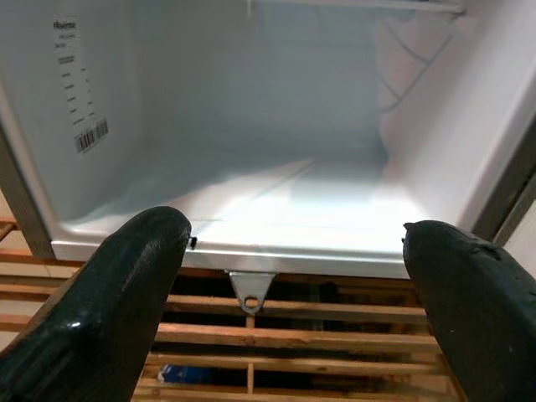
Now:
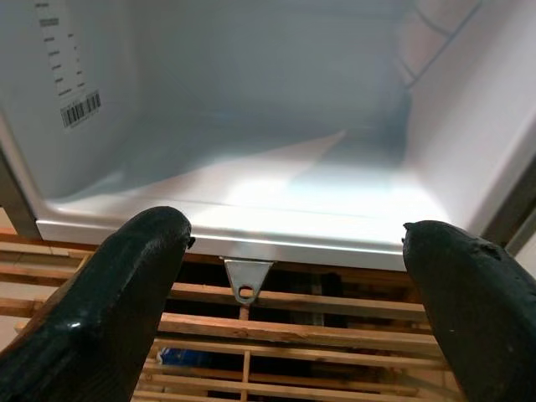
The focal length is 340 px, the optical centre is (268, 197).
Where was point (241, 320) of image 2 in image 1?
[248, 328]
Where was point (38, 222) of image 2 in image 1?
[52, 242]
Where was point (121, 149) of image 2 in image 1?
[126, 172]
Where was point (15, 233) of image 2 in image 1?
[30, 254]
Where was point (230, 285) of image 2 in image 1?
[236, 296]
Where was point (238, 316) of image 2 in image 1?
[244, 325]
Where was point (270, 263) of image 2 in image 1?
[273, 275]
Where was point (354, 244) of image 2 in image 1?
[349, 254]
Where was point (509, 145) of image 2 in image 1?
[480, 161]
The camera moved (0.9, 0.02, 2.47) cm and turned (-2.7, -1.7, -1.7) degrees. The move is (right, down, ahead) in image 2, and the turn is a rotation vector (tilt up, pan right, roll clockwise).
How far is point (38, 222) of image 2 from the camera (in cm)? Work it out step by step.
Same point in image 1: (52, 242)
Lens distortion: small
With the camera's turn undone = (52, 242) rotated by (2.7, 1.7, 1.7) degrees = (66, 219)
Shift in x = 66 − 38 = 28 px
Pixels from centre = 66 − 268 = -202 px
Depth = (focal length × move right − pixels from centre × move ahead) ÷ shift = (340 × 0.9 − (-202) × 2.47) ÷ 28 = (306 − (-498.94)) ÷ 28 = 804.94 ÷ 28 = 28.7 cm
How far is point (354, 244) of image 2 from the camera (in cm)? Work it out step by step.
Same point in image 1: (349, 254)
Lens distortion: small
With the camera's turn undone = (349, 254) rotated by (2.7, 1.7, 1.7) degrees = (358, 241)
Shift in x = 358 − 354 = 4 px, too small to triangulate
Estimated depth ≈ 28.1 cm
